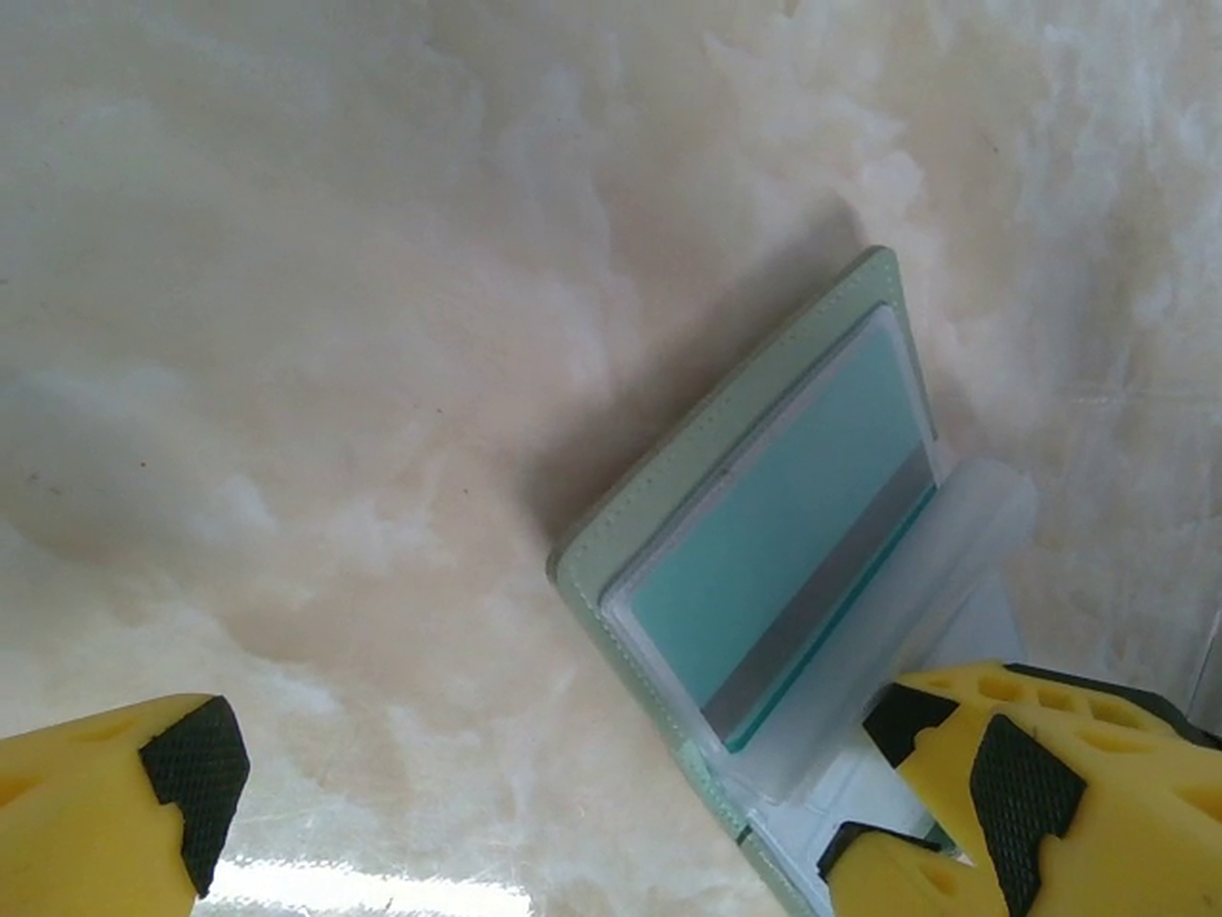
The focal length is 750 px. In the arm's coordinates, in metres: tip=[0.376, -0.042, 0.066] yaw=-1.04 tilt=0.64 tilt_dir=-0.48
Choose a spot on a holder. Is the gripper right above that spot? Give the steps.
Holder: at (726, 440)
Going straight down, the gripper lands at: (449, 618)
Error right in the image ~ 0.050 m
Error up in the image ~ 0.032 m
Image right, in the arm's axes = (cos(yaw), sin(yaw)) = (cos(-1.04), sin(-1.04)) = (0.506, -0.862)
Image up, in the arm's axes = (-sin(yaw), cos(yaw)) = (0.862, 0.506)
Move = error right * image right + error up * image up = 0.050 * (0.506, -0.862) + 0.032 * (0.862, 0.506) = (0.053, -0.027) m
Target = tip + move = (0.376, -0.042) + (0.053, -0.027) = (0.429, -0.069) m
Length of the move = sqrt(0.053**2 + (-0.027)**2) = 0.059 m
Lined up (within 0.02 m)? 0.059 >= 0.02, so no
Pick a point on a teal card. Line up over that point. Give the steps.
Teal card: at (781, 516)
Going straight down, the gripper lands at: (449, 618)
Error right in the image ~ 0.065 m
Error up in the image ~ 0.016 m
Image right, in the arm's axes = (cos(yaw), sin(yaw)) = (cos(-1.04), sin(-1.04)) = (0.506, -0.862)
Image up, in the arm's axes = (-sin(yaw), cos(yaw)) = (0.862, 0.506)
Move = error right * image right + error up * image up = 0.065 * (0.506, -0.862) + 0.016 * (0.862, 0.506) = (0.047, -0.048) m
Target = tip + move = (0.376, -0.042) + (0.047, -0.048) = (0.423, -0.090) m
Length of the move = sqrt(0.047**2 + (-0.048)**2) = 0.067 m
Already lined up (within 0.02 m)? 0.067 >= 0.02, so no
